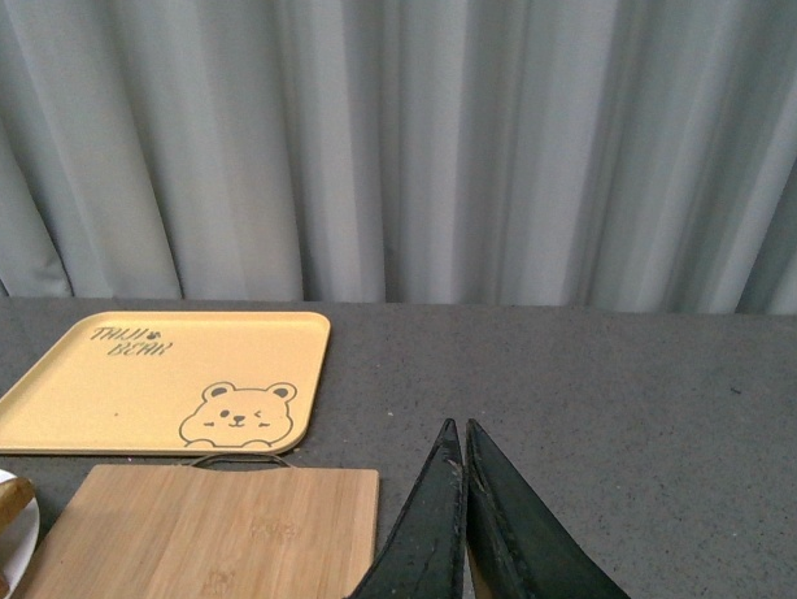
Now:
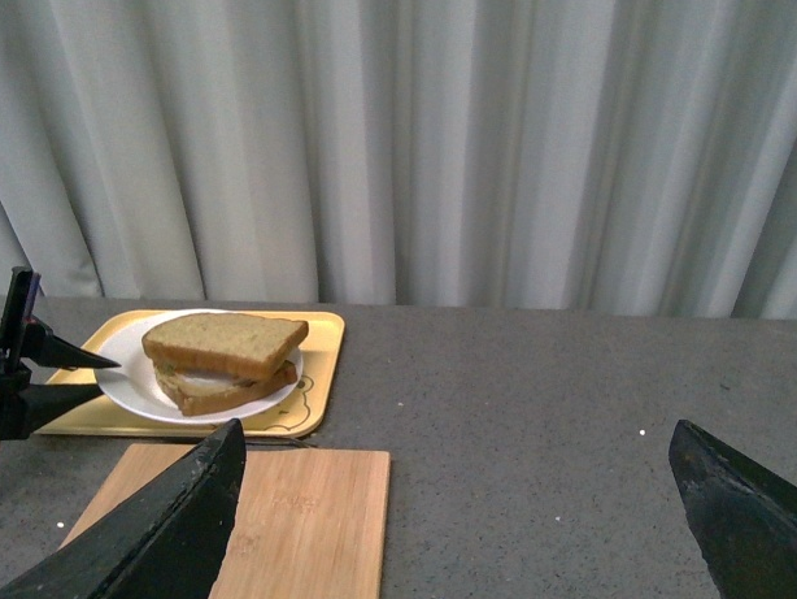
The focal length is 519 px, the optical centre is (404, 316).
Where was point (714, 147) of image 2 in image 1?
[724, 133]
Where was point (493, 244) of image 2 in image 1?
[488, 238]
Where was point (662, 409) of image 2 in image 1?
[670, 417]
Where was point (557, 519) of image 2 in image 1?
hidden
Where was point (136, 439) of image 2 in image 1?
[102, 459]
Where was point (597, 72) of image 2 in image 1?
[601, 52]
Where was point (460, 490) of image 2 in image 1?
hidden
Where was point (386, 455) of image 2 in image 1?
[374, 474]
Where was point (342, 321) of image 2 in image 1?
[327, 322]
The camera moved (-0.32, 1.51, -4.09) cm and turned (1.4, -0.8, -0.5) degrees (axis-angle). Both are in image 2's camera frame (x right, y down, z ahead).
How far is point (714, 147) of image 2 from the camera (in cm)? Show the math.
Same point in image 1: (724, 133)
Lens distortion: small
Without the rotation = (724, 133) rotated by (-1.4, 0.8, 0.5) degrees = (733, 148)
Shift in x = 733 - 714 = 19 px
Pixels from centre = 733 - 404 = 329 px
Depth = (focal length * move right - pixels from centre * move ahead) / shift = (519 * (-0.32) - 329 * (-4.09)) / 19 = (-166.08 - (-1345.61)) / 19 = 1179.53 / 19 = 62.1 cm
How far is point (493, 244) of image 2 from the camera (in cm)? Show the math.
Same point in image 1: (488, 238)
Lens distortion: small
Without the rotation = (488, 238) rotated by (-1.4, 0.8, 0.5) degrees = (496, 252)
Shift in y = 252 - 244 = 8 px, too small to triangulate
Depth ~ 72.4 cm
